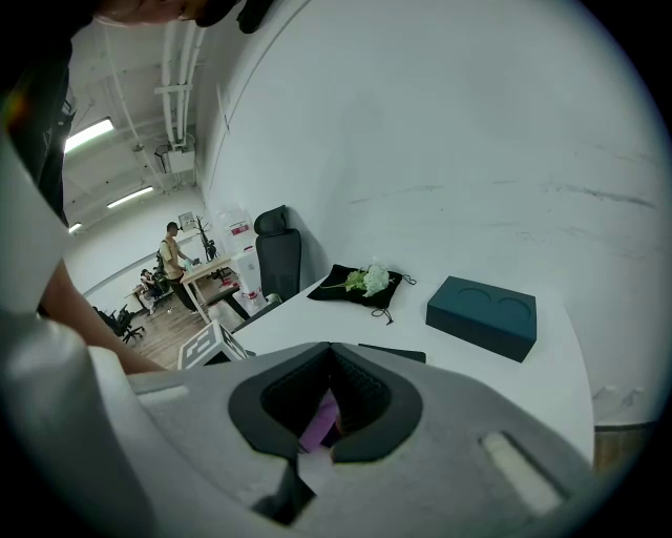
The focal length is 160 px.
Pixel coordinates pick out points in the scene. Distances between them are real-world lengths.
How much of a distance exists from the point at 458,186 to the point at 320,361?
502 millimetres

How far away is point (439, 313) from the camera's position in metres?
0.318

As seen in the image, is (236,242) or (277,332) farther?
(236,242)

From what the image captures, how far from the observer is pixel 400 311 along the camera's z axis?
43.2cm

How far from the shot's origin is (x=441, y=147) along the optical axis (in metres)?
0.321

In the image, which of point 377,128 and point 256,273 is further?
point 256,273

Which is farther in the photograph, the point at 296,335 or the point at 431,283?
the point at 431,283

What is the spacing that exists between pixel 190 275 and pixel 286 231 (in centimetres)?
205.6

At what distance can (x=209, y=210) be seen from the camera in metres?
3.342

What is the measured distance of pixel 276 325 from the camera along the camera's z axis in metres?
0.500

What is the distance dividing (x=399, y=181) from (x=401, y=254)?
25.0cm

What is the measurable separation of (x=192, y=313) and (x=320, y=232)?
130.59 inches

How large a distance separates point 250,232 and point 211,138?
172.7 centimetres

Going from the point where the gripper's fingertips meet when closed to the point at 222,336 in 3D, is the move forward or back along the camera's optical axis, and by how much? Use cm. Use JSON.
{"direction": "forward", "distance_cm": 3.5}

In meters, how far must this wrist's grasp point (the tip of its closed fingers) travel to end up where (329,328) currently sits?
0.356

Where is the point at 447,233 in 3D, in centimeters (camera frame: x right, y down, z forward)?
(33.4, -9.8, 41.0)

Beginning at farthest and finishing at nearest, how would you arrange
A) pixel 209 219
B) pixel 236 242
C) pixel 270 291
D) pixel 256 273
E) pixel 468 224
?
pixel 209 219, pixel 256 273, pixel 236 242, pixel 270 291, pixel 468 224

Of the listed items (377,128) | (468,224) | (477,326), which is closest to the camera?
(477,326)

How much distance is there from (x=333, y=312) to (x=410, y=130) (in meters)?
0.602

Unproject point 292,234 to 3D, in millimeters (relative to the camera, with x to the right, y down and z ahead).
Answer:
(-233, -177, 850)

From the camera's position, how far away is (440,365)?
0.834ft

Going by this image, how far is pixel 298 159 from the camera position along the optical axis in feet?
2.249

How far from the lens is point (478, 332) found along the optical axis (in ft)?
0.812

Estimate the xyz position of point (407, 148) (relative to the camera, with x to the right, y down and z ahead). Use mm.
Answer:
(214, -347, 381)

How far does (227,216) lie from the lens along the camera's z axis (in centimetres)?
133.4

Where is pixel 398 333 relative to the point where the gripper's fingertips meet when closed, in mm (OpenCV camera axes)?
(164, 112, 256)

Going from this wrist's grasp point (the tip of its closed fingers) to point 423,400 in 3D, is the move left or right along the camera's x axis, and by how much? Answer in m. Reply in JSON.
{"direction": "right", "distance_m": 0.041}
